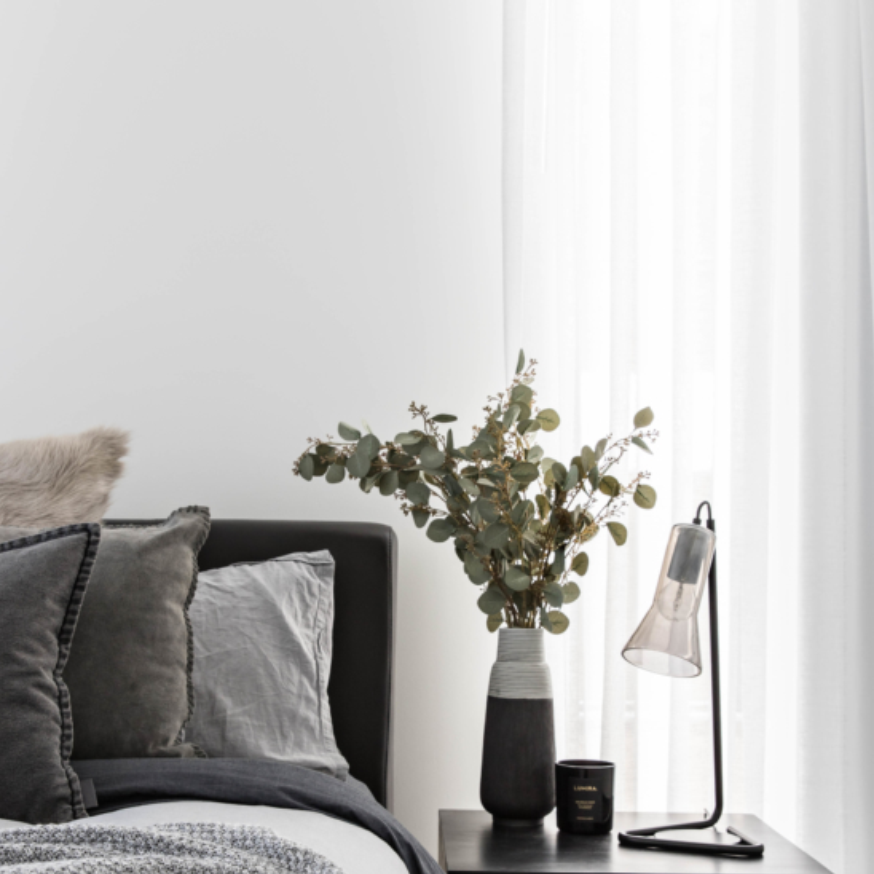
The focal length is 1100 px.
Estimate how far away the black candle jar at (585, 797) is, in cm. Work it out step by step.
Opposite edges: (585, 759), (585, 835)
True size: about 12.3 cm
Size in the image = 835 - 759 = 76 px
Depth = focal length * true size / size in the image = 1100 * 12.3 / 76 = 178.0 cm
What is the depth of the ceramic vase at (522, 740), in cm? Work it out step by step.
Opposite edges: (521, 628), (516, 826)
True size: about 33.0 cm
Size in the image = sqrt((521 - 516)^2 + (826 - 628)^2) = 198 px
Depth = focal length * true size / size in the image = 1100 * 33.0 / 198 = 183.3 cm
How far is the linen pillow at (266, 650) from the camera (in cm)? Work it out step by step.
Opposite edges: (325, 549), (325, 772)
True size: about 36.6 cm
Size in the image = 772 - 549 = 223 px
Depth = focal length * true size / size in the image = 1100 * 36.6 / 223 = 180.5 cm
